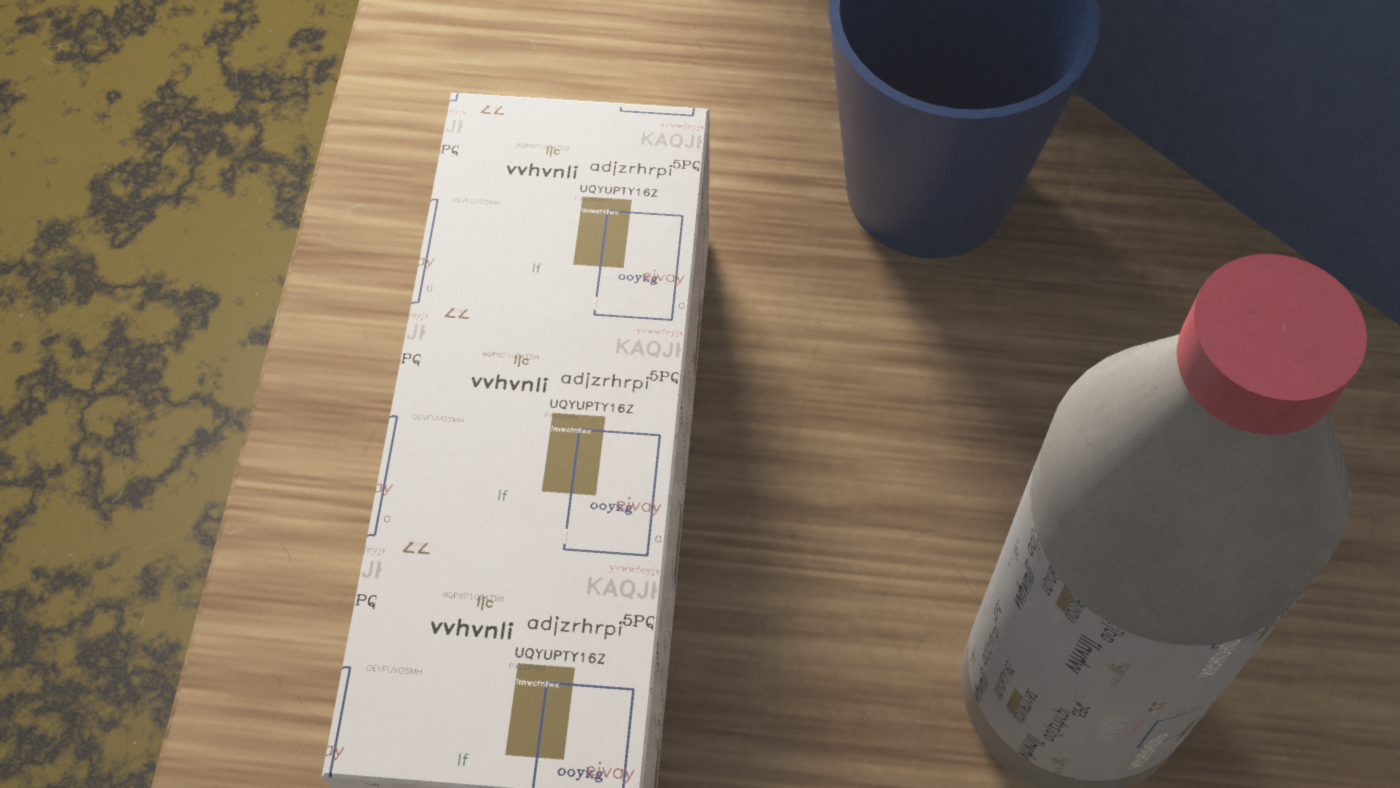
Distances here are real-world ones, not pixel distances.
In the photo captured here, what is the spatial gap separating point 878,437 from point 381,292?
15.9 cm

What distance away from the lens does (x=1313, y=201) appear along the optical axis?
518 millimetres

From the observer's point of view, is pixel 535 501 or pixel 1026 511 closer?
pixel 1026 511

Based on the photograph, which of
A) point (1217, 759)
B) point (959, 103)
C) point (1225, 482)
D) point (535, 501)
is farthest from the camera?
point (959, 103)

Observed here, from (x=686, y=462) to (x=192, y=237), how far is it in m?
0.865

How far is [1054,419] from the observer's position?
1.176ft

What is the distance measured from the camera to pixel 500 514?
423 mm

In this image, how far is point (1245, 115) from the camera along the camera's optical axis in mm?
515

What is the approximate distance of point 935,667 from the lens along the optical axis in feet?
1.552

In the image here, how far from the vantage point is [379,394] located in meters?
0.514

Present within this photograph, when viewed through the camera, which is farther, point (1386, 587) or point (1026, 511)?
point (1386, 587)

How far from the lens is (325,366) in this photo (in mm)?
519

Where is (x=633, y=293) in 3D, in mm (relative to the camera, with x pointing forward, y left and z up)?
(453, 18, 27)

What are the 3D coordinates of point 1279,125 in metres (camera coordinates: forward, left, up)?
(0.507, -0.171, 0.079)

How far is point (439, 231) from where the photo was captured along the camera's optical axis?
0.463 metres

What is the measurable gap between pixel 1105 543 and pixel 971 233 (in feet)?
0.658

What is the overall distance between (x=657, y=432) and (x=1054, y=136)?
20.1 cm
